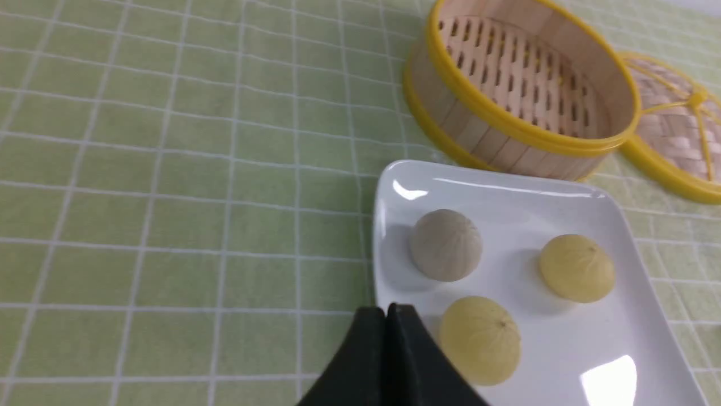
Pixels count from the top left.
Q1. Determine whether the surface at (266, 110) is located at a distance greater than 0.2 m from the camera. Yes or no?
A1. Yes.

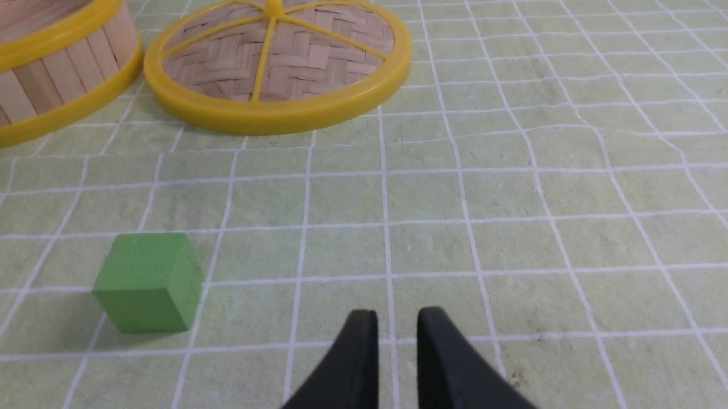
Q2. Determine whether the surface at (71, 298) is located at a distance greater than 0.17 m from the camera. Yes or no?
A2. Yes.

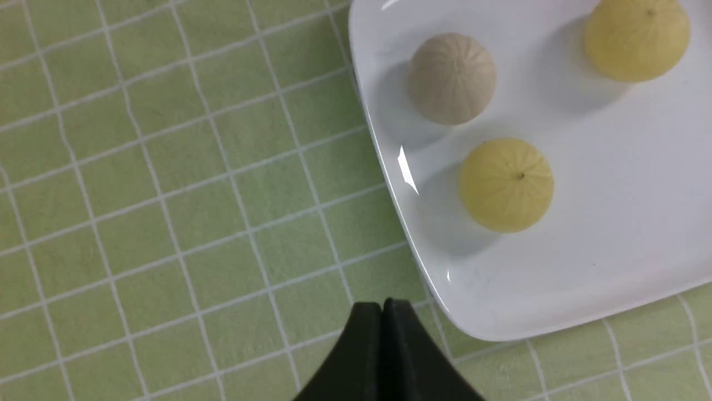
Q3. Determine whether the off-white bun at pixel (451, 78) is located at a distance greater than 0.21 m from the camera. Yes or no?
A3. Yes.

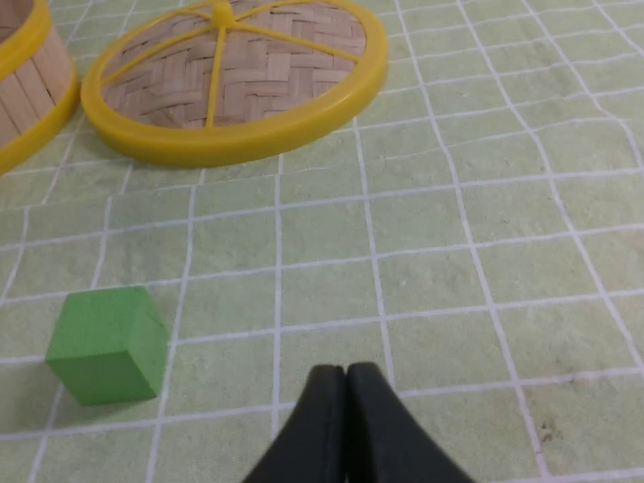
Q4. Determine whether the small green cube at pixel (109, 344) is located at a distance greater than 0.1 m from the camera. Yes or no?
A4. Yes.

